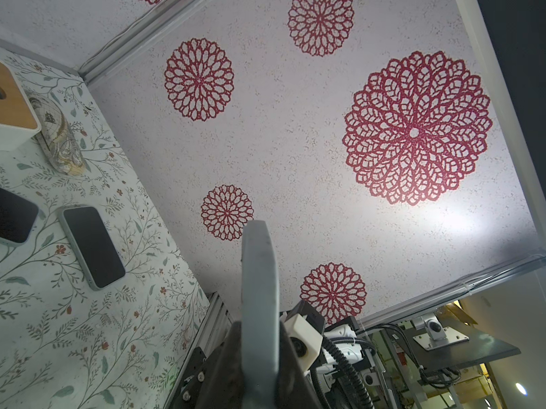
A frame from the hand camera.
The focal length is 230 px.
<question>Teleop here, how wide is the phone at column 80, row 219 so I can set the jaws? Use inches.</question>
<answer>2.6in.</answer>
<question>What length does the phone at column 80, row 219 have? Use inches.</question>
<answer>5.9in.</answer>
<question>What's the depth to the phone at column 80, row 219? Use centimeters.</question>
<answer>42.0cm.</answer>
